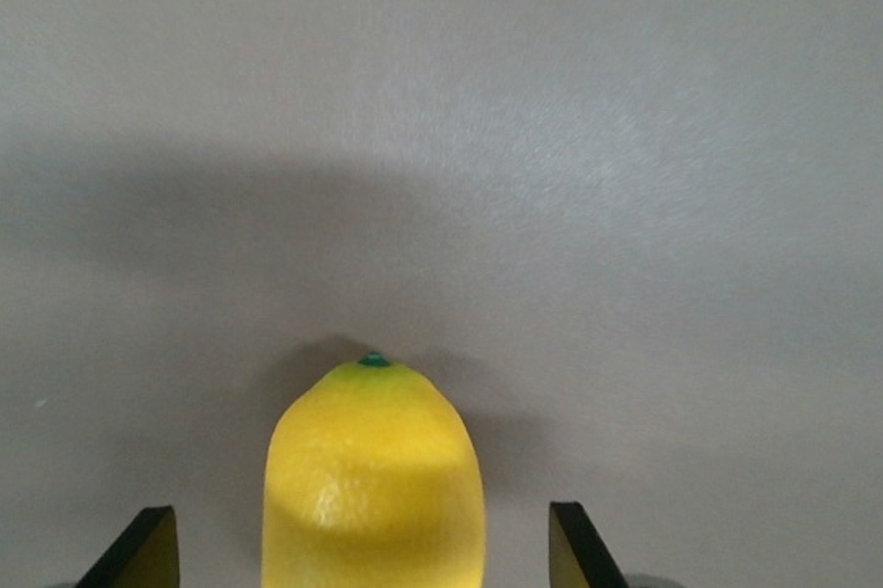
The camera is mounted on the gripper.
How far must the fingertips go to be at the lemon near [373, 512] in inches?
Close to 0.8 in.

